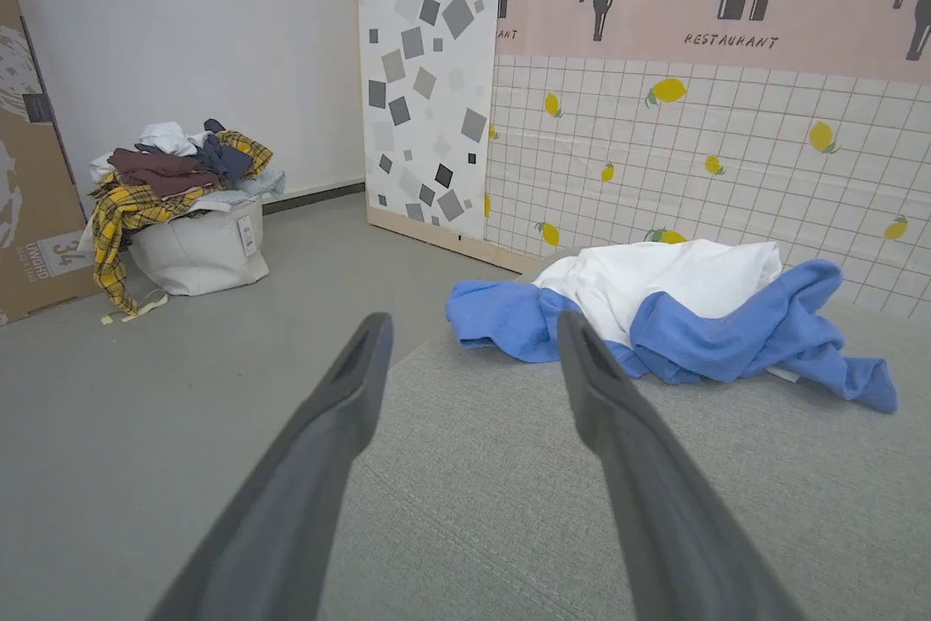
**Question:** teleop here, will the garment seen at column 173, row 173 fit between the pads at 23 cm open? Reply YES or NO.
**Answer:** YES

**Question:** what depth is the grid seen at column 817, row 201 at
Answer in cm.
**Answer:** The grid seen at column 817, row 201 sits about 84.9 cm away.

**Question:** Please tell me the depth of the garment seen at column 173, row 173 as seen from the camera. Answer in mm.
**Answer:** About 1008 mm.

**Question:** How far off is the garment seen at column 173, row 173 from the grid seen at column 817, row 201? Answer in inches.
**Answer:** 57.2 in or so.

